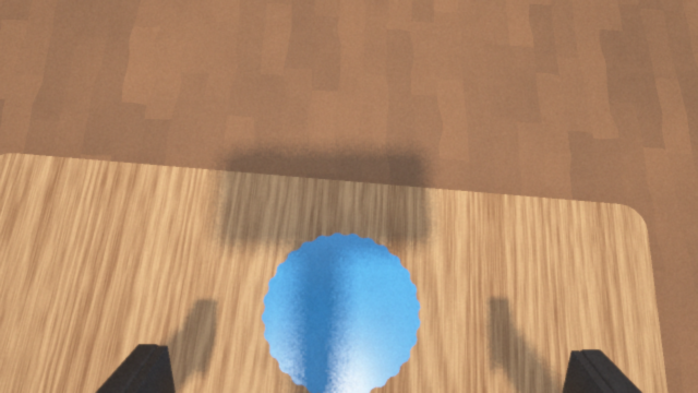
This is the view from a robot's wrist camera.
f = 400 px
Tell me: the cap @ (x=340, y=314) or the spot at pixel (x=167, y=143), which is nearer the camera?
cap @ (x=340, y=314)
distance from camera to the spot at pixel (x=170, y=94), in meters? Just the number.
0.150
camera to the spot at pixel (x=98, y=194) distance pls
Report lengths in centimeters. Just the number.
13.6
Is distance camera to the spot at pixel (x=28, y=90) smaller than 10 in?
Yes
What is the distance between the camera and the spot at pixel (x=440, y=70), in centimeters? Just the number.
15.9
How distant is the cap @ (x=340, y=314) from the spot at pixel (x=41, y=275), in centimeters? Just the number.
9.9
